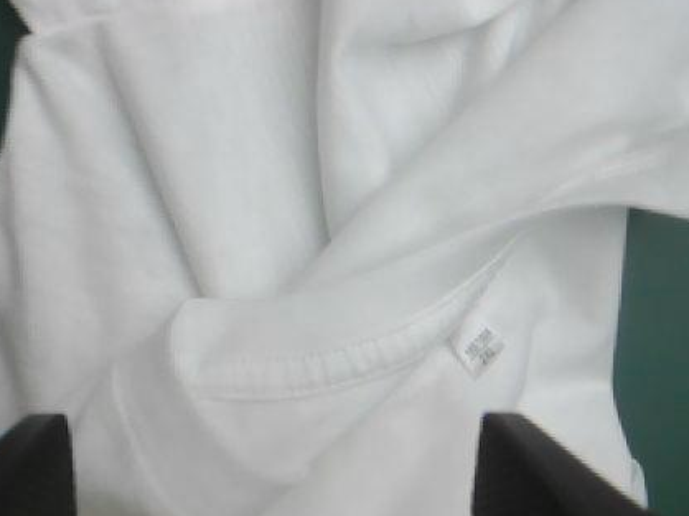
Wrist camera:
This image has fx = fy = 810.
pixel <585, 215> camera distance: 25.5cm
depth reading for pixel <590, 241>: 25.5cm
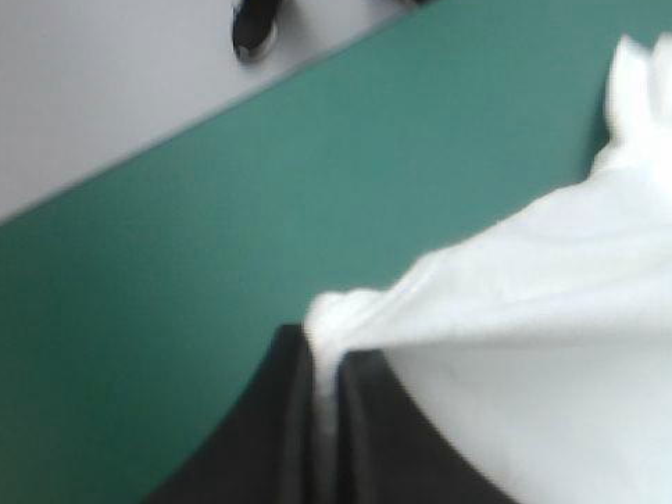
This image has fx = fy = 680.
the tabletop at <90, 310> camera distance: 53.9cm
depth reading for pixel <56, 229>: 57.7cm
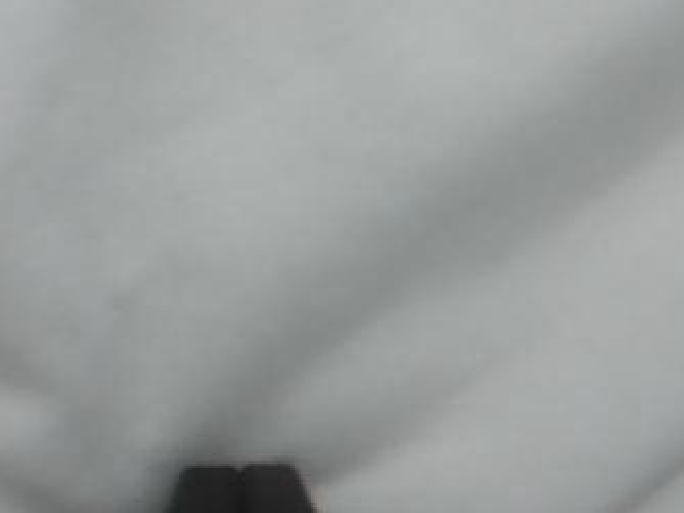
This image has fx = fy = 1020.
the T-shirt at <308, 134> camera distance: 12.5cm
depth reading for pixel <330, 382>: 12.7cm
